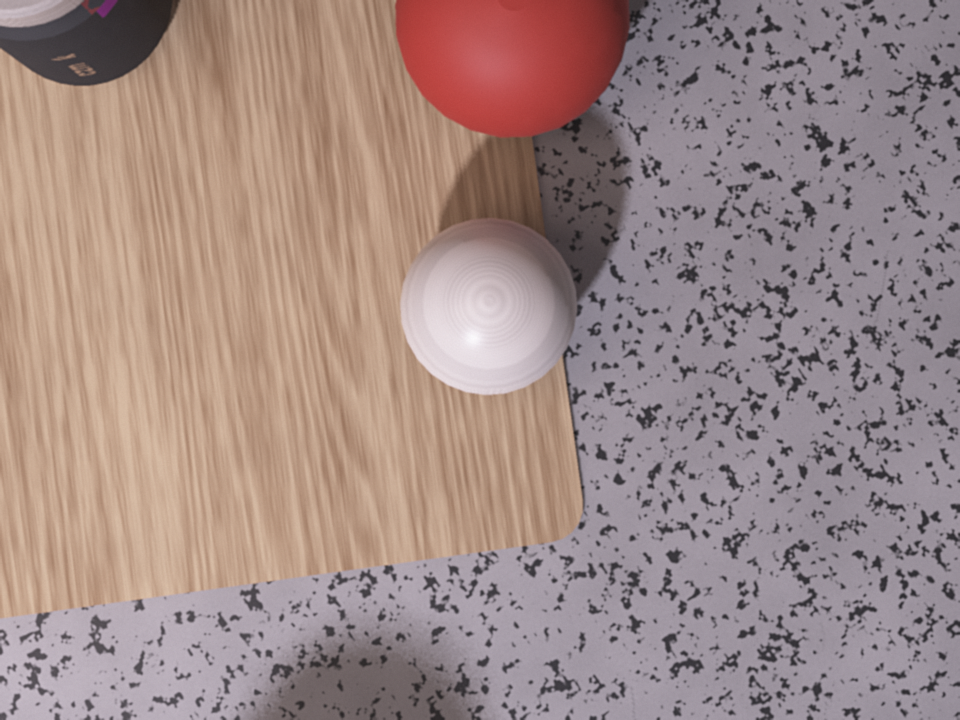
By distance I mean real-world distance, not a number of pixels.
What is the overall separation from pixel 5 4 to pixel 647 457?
252 mm

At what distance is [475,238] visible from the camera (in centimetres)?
52.1

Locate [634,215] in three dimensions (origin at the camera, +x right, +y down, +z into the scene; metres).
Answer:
(0.053, -0.049, 0.571)

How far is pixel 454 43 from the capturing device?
50.8cm

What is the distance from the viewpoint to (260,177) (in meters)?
0.570

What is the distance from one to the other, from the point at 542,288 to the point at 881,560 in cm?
15.6

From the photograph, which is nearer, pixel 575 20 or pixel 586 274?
pixel 575 20

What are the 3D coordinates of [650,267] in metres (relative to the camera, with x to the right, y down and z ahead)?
(0.058, -0.031, 0.571)

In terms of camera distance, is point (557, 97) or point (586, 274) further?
point (586, 274)

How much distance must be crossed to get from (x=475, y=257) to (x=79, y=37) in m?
0.136

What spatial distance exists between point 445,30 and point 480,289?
79 millimetres

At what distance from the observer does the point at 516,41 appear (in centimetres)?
50.4

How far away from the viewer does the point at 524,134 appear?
0.536 meters

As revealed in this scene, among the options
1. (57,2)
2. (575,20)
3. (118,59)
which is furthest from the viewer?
(118,59)

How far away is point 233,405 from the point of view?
0.568 m

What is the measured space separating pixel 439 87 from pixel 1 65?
0.523ft

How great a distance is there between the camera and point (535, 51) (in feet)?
1.657

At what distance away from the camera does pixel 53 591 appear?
1.860 ft

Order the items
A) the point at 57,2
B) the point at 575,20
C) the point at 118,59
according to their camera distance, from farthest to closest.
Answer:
the point at 118,59
the point at 575,20
the point at 57,2

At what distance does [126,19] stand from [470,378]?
0.506ft

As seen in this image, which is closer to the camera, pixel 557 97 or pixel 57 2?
pixel 57 2

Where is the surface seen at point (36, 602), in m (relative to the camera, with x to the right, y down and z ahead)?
(-0.150, 0.082, 0.567)

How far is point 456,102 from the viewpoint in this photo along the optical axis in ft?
1.710
